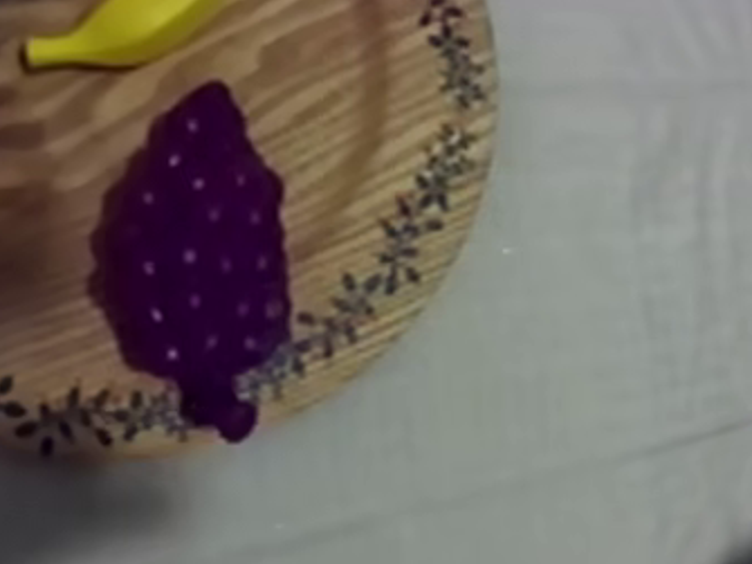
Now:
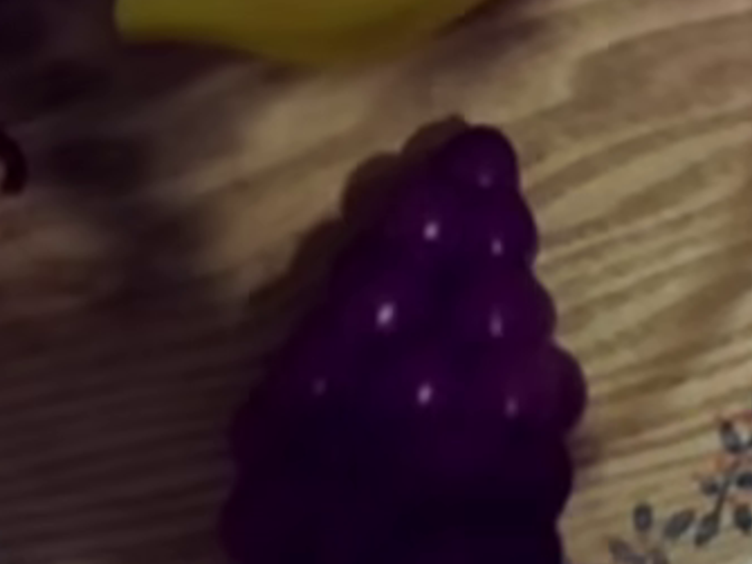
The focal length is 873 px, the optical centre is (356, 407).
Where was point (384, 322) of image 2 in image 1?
[174, 164]
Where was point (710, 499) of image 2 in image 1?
[387, 266]
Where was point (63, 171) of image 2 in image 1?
[0, 141]
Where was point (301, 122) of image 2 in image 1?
[122, 101]
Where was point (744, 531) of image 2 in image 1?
[416, 283]
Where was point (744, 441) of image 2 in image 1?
[398, 230]
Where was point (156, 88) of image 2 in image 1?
[46, 93]
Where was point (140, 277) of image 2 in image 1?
[45, 192]
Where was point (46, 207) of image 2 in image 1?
out of view
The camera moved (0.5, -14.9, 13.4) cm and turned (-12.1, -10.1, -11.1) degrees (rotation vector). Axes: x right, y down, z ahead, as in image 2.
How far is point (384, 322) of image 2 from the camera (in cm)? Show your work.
In image 1: (174, 164)
Lens distortion: too large to triangulate
Depth by eye ≈ 15.7 cm
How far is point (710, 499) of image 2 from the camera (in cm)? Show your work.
In image 1: (387, 266)
Lens distortion: too large to triangulate
Depth by eye ≈ 20.7 cm
